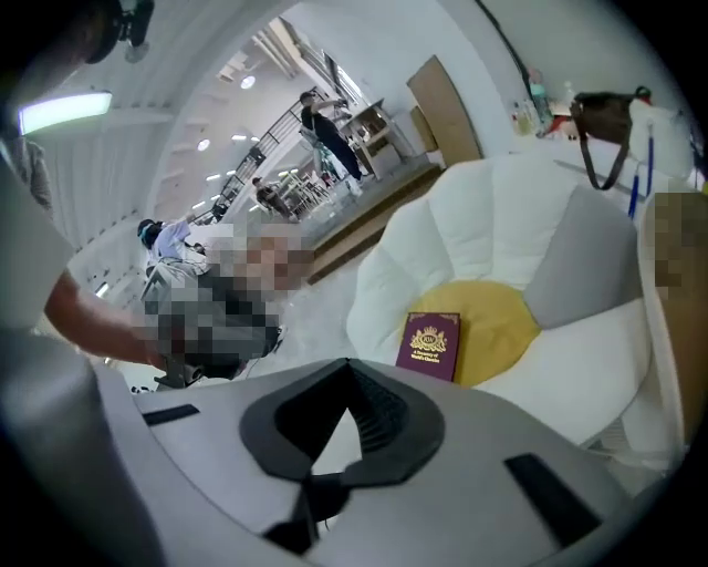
What's the as-the-crow-flies distance from pixel 466,353 to pixel 483,323? Report lengths in cm. No need to be exact.
Answer:
about 11cm
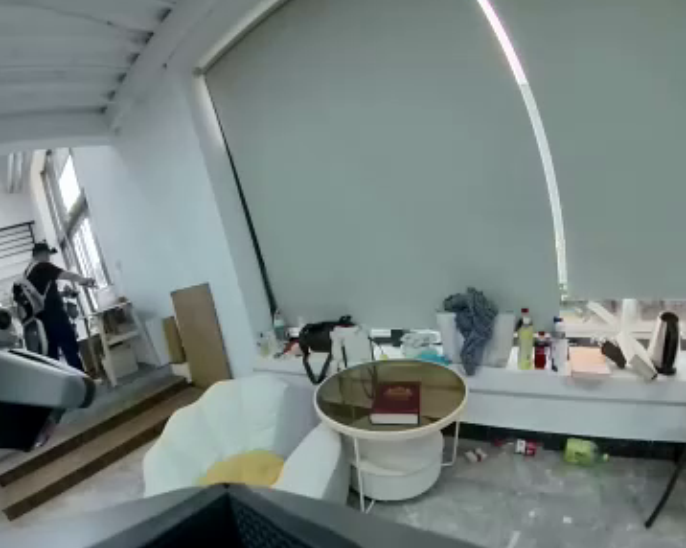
What's the as-the-crow-flies distance from pixel 142,269 to pixel 284,343? Report lengths in cm. No need to be exact.
Answer:
about 178cm
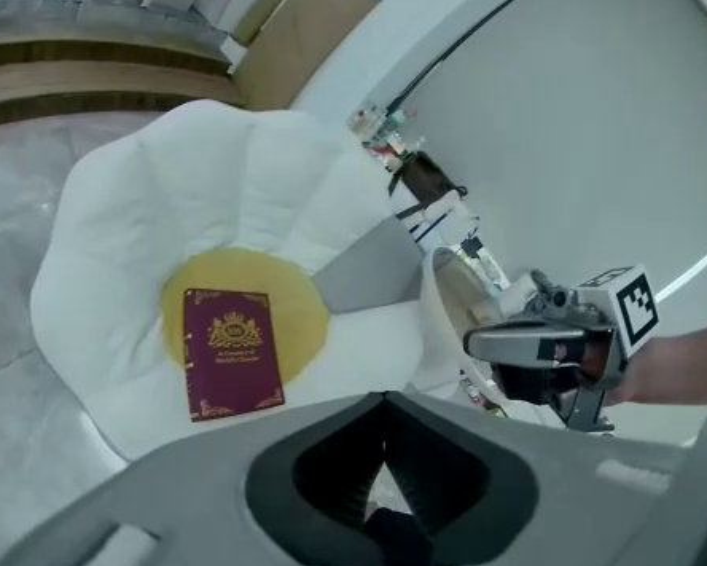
What's the as-the-crow-flies distance from pixel 529,260 to pixel 352,318? Report lengths in cm. No need to be exact.
Answer:
about 104cm
